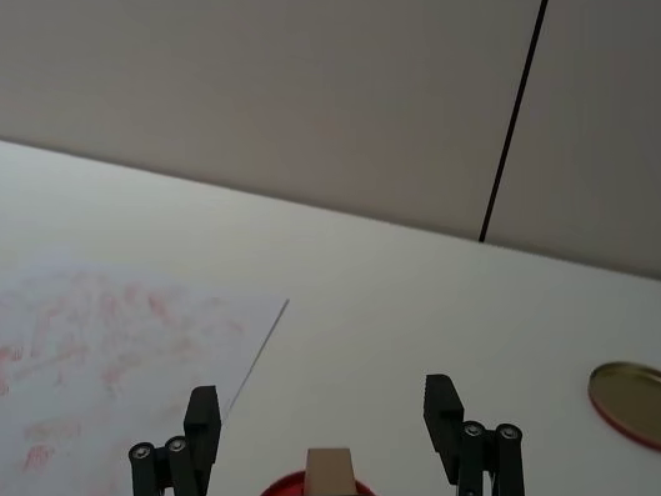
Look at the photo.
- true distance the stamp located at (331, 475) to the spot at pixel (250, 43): 39.2 cm
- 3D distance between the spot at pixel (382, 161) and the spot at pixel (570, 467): 28.6 cm
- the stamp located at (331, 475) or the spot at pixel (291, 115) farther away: the spot at pixel (291, 115)
